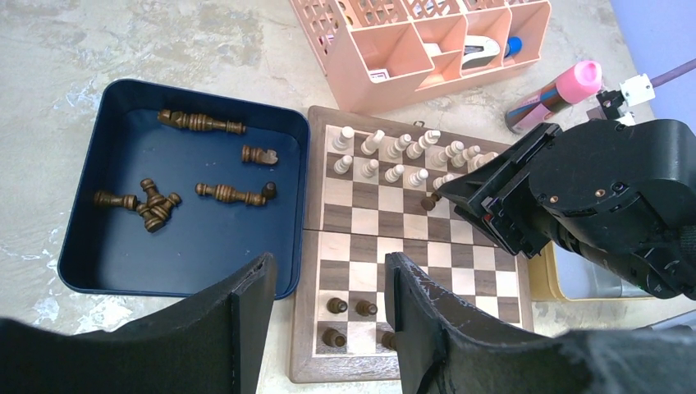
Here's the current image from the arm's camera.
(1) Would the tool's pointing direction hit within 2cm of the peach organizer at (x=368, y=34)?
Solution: No
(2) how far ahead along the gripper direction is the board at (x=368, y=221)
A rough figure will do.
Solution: I'd say 16cm.
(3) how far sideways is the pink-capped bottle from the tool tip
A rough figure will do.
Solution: I'd say 27cm to the right.
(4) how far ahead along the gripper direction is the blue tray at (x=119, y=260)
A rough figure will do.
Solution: Around 9cm forward.
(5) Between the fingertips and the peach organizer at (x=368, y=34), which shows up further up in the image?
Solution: The peach organizer at (x=368, y=34) is further up in the image.
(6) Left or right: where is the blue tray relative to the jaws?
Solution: Easy: left.
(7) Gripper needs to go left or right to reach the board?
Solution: Right, I think.
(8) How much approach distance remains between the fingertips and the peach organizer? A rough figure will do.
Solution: 31cm more.
